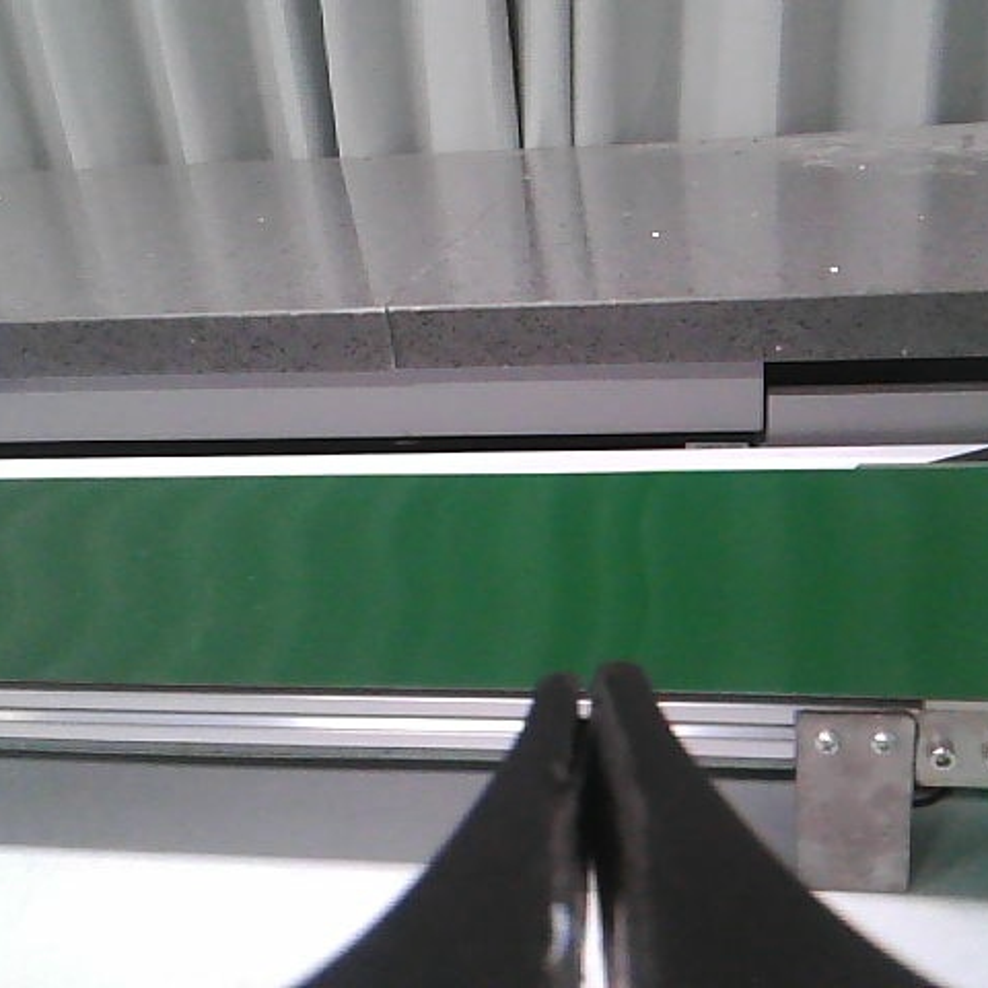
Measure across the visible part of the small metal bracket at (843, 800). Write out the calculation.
True size ~ 3.3 cm
Edges: (797, 800), (910, 800)
Size in pixels = 910 - 797 = 113 px
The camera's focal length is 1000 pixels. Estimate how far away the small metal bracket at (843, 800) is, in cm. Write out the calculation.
Distance = focal length * true size / size in pixels = 1000 * 3.3 / 113 = 29.2 cm
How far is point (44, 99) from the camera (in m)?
1.069
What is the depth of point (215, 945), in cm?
32.0
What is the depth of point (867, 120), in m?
1.013
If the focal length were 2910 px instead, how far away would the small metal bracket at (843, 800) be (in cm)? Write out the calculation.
Distance = focal length * true size / size in pixels = 2910 * 3.3 / 113 = 85.0 cm
